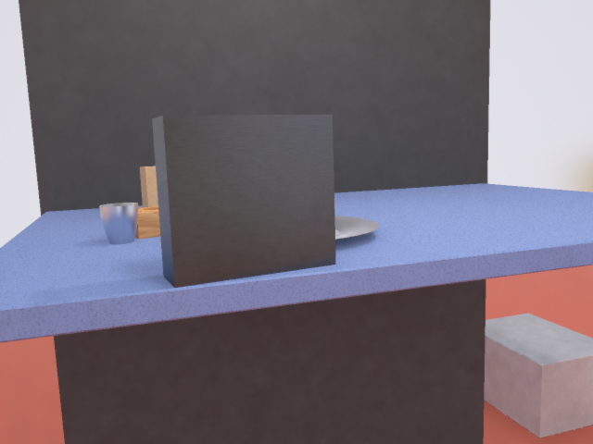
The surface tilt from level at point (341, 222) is 12°.
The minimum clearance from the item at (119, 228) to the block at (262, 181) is 21.3 centimetres.
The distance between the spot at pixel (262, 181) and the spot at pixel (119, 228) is 29.3 centimetres.
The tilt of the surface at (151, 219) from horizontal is 90°.
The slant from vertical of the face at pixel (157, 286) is 89°.
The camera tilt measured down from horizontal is 8°.
